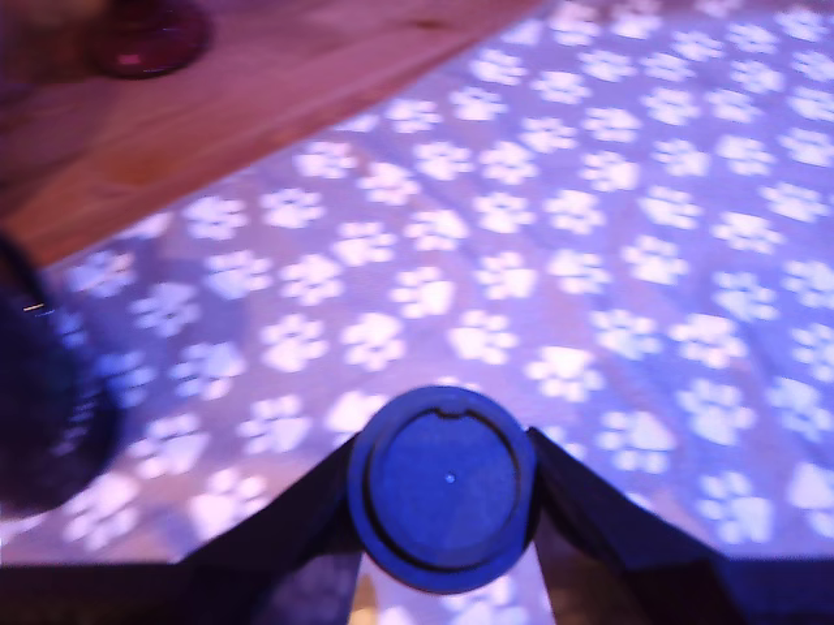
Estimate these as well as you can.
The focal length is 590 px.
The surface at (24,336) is 79mm above the table.
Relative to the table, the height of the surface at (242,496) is 0mm.
